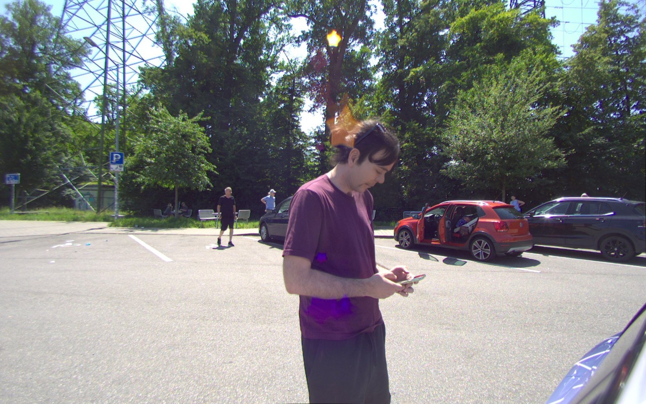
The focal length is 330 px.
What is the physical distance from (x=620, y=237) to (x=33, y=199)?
176 ft

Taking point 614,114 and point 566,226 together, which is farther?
point 614,114

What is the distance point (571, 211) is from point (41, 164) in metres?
34.9

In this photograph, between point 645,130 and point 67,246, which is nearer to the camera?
point 67,246

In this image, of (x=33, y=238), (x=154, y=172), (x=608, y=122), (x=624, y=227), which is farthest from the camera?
(x=608, y=122)

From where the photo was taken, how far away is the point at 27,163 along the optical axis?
26.7 m

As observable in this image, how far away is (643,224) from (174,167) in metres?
18.6

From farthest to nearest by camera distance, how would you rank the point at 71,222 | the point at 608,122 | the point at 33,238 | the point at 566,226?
the point at 608,122
the point at 71,222
the point at 33,238
the point at 566,226

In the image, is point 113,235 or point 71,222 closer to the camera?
point 113,235

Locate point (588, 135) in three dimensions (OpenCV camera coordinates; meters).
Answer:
(16.82, -3.78, 20.82)

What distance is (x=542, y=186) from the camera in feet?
66.7

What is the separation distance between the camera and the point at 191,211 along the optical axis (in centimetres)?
2882

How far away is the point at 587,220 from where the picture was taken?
8.90 metres

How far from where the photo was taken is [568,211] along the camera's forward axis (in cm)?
934

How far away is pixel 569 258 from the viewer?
28.2 ft

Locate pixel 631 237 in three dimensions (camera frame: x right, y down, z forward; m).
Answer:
(7.66, 0.94, 8.18)

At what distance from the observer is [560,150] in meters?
20.1

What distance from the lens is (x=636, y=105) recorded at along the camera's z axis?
75.5 ft

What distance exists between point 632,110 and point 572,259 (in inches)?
845

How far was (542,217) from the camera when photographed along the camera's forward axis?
9.74 meters

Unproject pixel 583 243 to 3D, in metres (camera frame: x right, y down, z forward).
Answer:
(7.14, 1.18, 9.00)

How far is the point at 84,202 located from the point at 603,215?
4478 cm

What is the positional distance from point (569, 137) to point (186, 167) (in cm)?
2222
